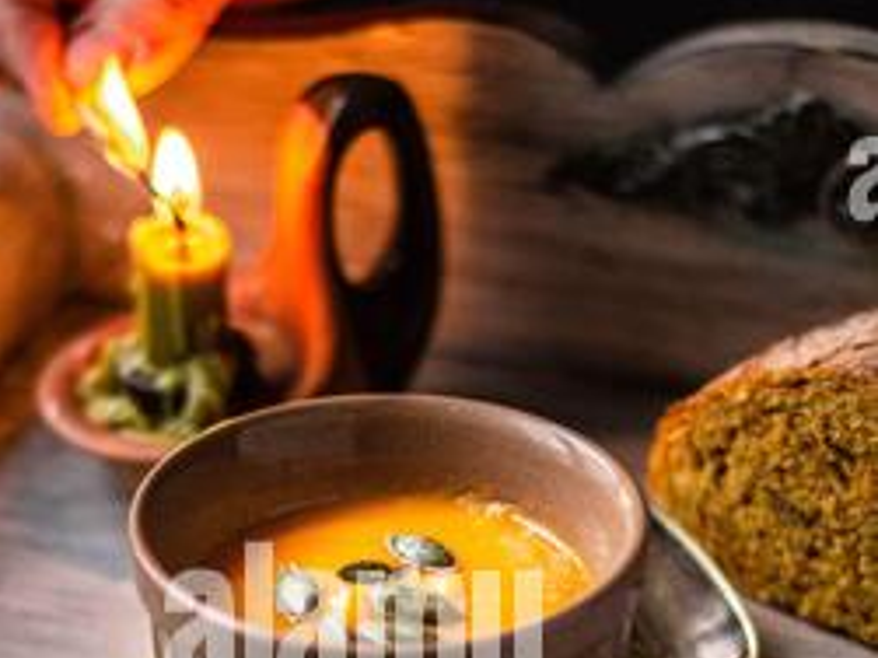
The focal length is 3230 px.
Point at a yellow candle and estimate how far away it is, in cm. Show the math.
Position in the image: (180, 285)
Edges: (176, 362), (190, 211)
Size in the image = sqrt((190 - 176)^2 + (362 - 211)^2) = 152 px
Real size: about 3.3 cm
Depth = focal length * real size / size in the image = 3230 * 3.3 / 152 = 70.1 cm
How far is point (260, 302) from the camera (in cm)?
75.3
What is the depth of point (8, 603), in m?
0.692
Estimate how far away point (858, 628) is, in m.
0.672
